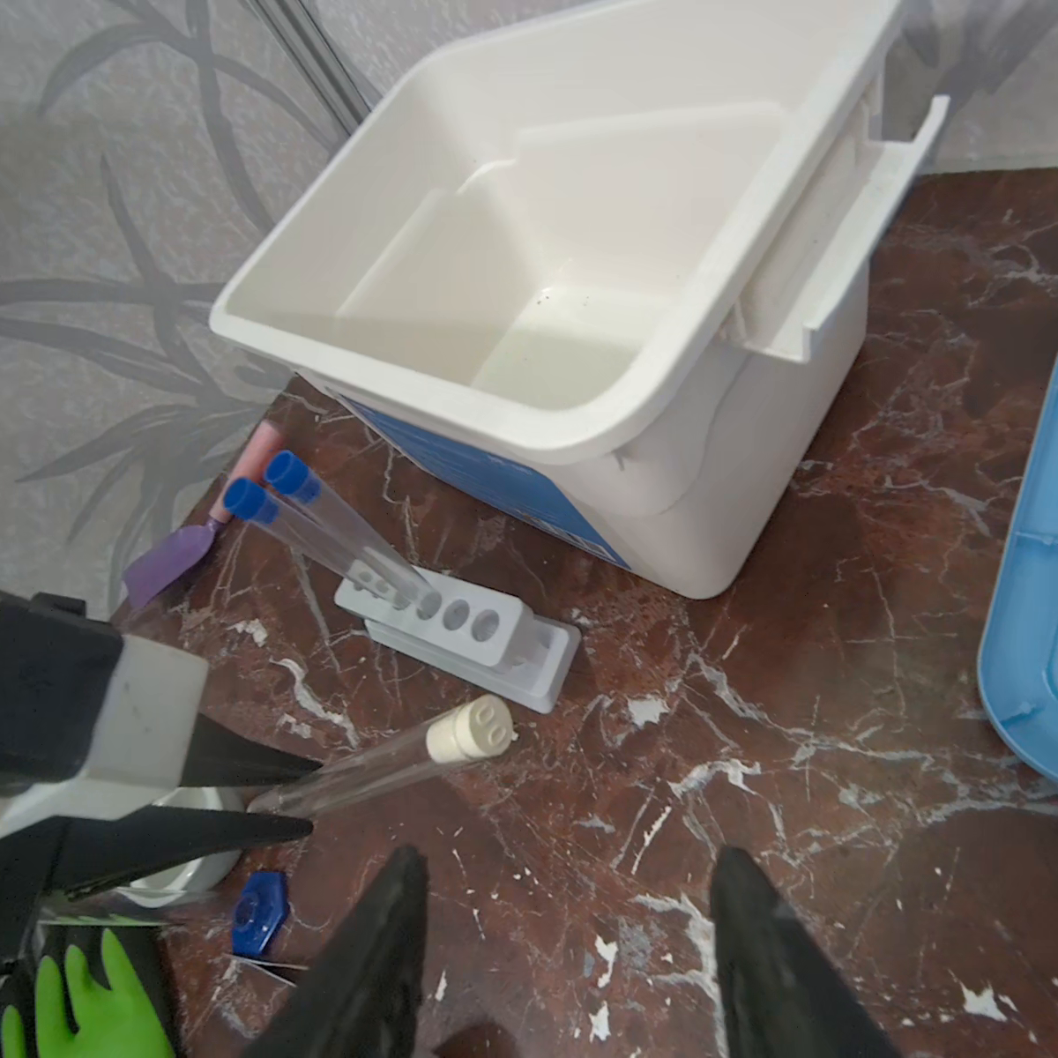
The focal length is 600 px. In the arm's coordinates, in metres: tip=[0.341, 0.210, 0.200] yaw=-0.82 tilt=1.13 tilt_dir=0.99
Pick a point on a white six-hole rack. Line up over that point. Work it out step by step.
White six-hole rack: pixel (470, 627)
Where the gripper would land: (774, 929)
Gap right in the image ~ -0.122 m
Gap up in the image ~ 0.130 m
Image right, in the arm's axes = (cos(yaw), sin(yaw)) = (cos(-0.82), sin(-0.82)) = (0.682, -0.731)
Image up, in the arm's axes = (-sin(yaw), cos(yaw)) = (0.731, 0.682)
Move = gap right * image right + gap up * image up = -0.122 * (0.682, -0.731) + 0.130 * (0.731, 0.682) = (0.012, 0.178) m
New position = tip + move = (0.341, 0.210) + (0.012, 0.178) = (0.353, 0.388) m
Distance to move = sqrt(0.012**2 + 0.178**2) = 0.178 m
Lined up before the move (within 0.02 m)? 0.178 >= 0.02, so no
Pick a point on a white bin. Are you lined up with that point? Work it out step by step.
White bin: pixel (652, 494)
Where the gripper would land: (774, 929)
Gap right in the image ~ 0.002 m
Gap up in the image ~ 0.122 m
Image right, in the arm's axes = (cos(yaw), sin(yaw)) = (cos(-0.82), sin(-0.82)) = (0.682, -0.731)
Image up, in the arm's axes = (-sin(yaw), cos(yaw)) = (0.731, 0.682)
Move = gap right * image right + gap up * image up = 0.002 * (0.682, -0.731) + 0.122 * (0.731, 0.682) = (0.091, 0.082) m
New position = tip + move = (0.341, 0.210) + (0.091, 0.082) = (0.432, 0.292) m
Distance to move = sqrt(0.091**2 + 0.082**2) = 0.122 m
Lined up (within 0.02 m)? 0.122 >= 0.02, so no
